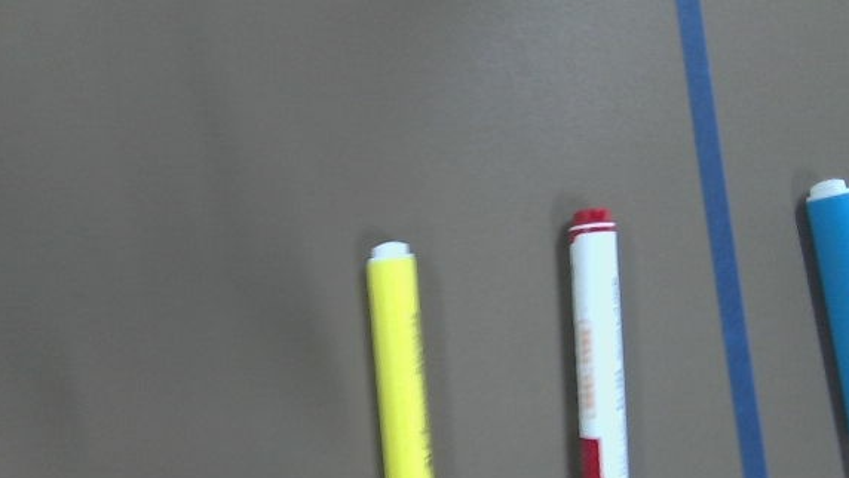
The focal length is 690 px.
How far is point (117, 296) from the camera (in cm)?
22.7
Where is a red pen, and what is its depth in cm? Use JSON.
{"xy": [598, 426], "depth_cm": 23.3}
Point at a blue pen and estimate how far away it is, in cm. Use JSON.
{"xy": [843, 337], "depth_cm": 24.7}
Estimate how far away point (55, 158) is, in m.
0.225
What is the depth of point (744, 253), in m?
0.247
